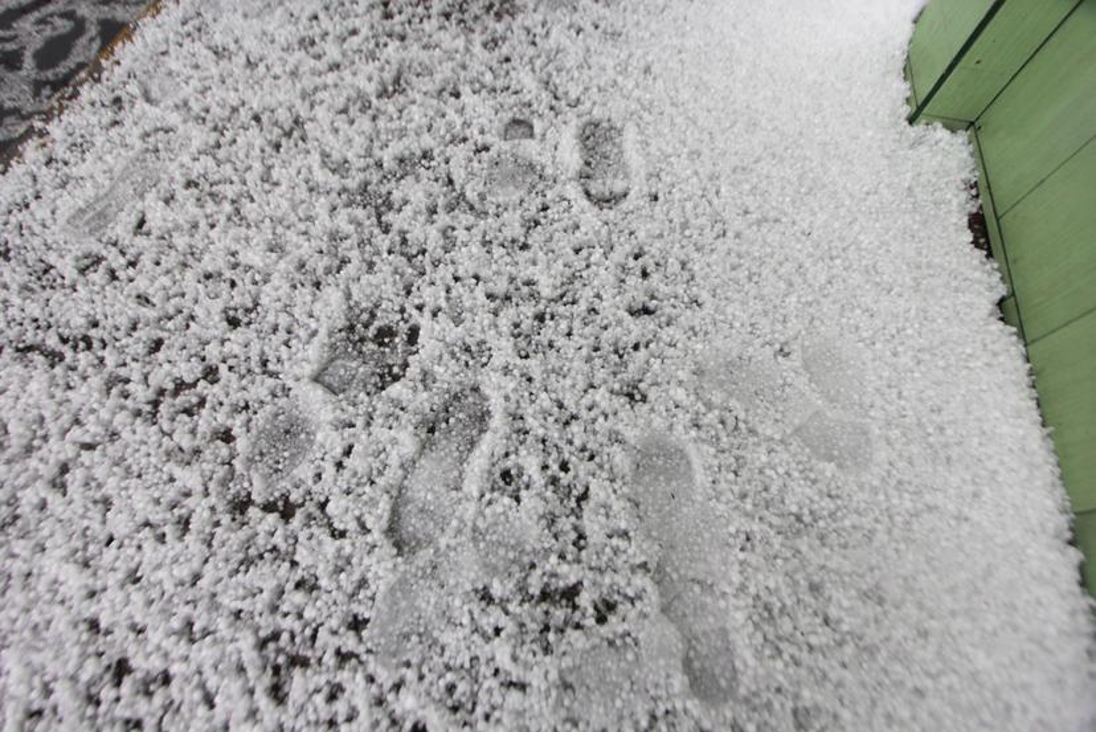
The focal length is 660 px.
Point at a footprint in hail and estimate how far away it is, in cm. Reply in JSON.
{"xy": [425, 536], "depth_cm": 64.0}
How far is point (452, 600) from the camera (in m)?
0.613
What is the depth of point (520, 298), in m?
0.744
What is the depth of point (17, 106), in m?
0.956
